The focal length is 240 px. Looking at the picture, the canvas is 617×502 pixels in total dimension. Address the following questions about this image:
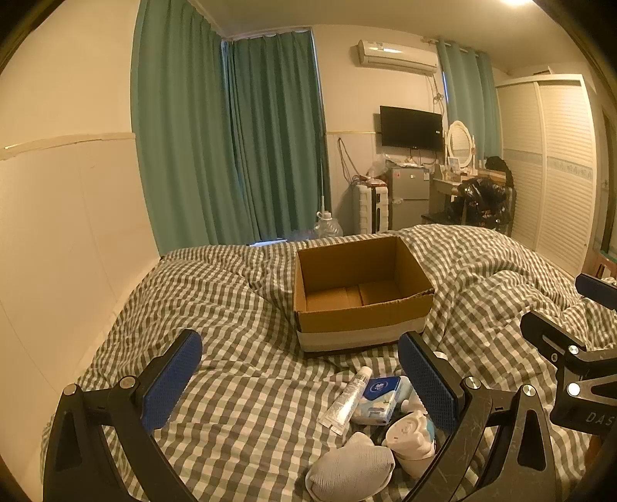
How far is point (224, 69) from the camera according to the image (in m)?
1.65

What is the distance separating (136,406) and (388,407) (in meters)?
0.27

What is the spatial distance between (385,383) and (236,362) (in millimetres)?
204

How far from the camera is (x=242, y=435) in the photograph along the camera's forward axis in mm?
179

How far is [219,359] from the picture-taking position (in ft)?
0.98

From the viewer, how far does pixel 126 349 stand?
31.8 centimetres

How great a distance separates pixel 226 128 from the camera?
6.272 feet

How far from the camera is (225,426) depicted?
0.613 feet

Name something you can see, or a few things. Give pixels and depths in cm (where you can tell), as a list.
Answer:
- cream wall (58, 232)
- white tube (347, 400): 25.9 cm
- grey sock ball (349, 473)
- fridge (409, 197)
- blue-and-white tissue pack (382, 394): 25.1 cm

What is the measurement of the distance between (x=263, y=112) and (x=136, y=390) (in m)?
2.43

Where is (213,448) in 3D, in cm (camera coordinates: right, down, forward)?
(-8.1, 17.2, 16.1)

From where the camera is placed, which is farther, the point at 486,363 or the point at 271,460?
the point at 486,363

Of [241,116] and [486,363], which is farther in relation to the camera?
[241,116]

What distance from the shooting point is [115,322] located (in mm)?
399

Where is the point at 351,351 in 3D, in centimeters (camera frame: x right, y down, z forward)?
(8.0, 13.6, 34.6)

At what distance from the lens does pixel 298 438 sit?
19.3 cm

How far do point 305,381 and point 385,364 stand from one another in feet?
0.40

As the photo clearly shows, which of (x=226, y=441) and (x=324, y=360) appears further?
(x=324, y=360)
